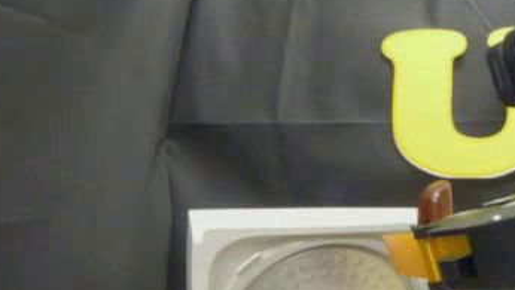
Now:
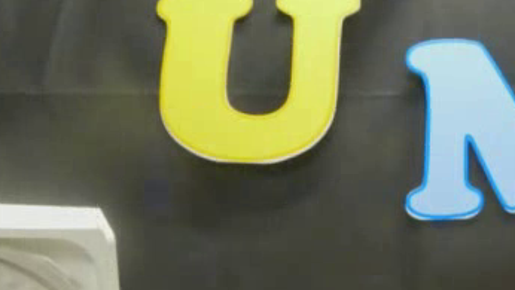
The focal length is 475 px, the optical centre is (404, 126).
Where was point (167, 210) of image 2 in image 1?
hidden
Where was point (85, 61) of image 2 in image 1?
[316, 95]
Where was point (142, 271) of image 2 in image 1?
hidden
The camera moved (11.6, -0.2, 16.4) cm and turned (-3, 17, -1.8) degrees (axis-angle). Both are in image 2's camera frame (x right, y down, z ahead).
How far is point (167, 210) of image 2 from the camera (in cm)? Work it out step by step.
Same point in image 1: hidden, so can't triangulate
Depth ≈ 69.6 cm
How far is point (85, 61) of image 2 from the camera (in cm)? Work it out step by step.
Same point in image 1: (316, 95)
Lens distortion: too large to triangulate
Depth ≈ 70.7 cm
